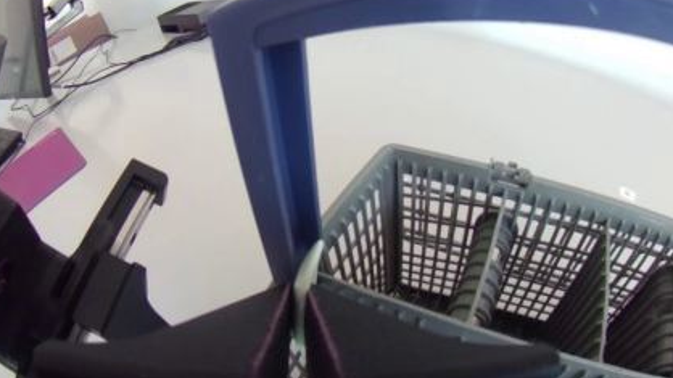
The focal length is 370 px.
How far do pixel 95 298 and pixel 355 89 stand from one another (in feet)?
1.332

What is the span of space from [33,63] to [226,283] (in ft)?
2.255

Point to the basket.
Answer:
[448, 230]

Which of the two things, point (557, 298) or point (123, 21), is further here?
point (123, 21)

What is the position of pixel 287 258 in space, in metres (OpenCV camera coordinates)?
(-0.013, 0.019, 0.098)

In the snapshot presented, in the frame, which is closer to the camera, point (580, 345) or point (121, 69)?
point (580, 345)

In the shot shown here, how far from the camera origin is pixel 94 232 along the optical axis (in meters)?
0.120

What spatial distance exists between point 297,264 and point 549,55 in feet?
1.886

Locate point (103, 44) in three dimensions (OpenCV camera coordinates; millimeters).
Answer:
(-820, -531, 1047)

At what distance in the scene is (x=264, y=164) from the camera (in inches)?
3.10

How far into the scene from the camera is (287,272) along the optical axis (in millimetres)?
102

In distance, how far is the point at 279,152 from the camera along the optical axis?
7.9 centimetres

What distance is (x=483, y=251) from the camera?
14.6 centimetres

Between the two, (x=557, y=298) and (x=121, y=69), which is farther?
(x=121, y=69)

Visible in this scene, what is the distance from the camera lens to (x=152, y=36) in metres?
0.931

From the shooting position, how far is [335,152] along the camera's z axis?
1.199 ft

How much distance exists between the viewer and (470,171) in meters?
0.155

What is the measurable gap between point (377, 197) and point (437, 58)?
414 millimetres
